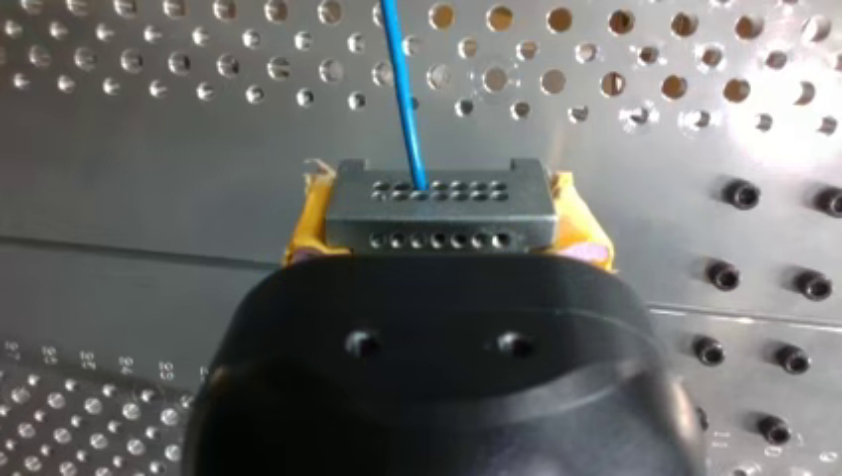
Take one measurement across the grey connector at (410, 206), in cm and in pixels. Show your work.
True size: about 4.3 cm
Edge pixels: (328, 206), (553, 206)
Size in pixels = 553 - 328 = 225 px
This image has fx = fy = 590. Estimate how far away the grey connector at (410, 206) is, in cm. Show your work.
Depth = focal length * true size / size in pixels = 590 * 4.3 / 225 = 11.3 cm
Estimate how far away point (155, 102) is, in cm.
23.4
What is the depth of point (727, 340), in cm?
22.4
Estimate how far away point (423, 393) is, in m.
0.062
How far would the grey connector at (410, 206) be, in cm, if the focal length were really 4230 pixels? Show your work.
Depth = focal length * true size / size in pixels = 4230 * 4.3 / 225 = 80.8 cm
